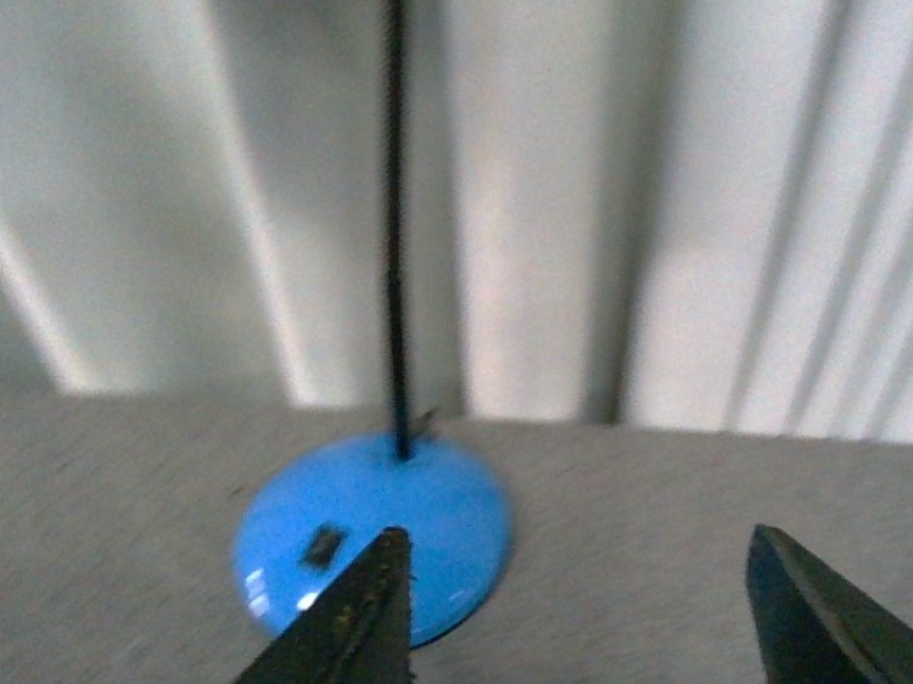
(1) Looking at the image, how far left or right of the fingertips is the blue shade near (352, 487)?
Solution: left: 9.0 cm
(2) If we only count the gripper's forward direction, how far is the blue shade from the fingertips?
Solution: 21.2 cm
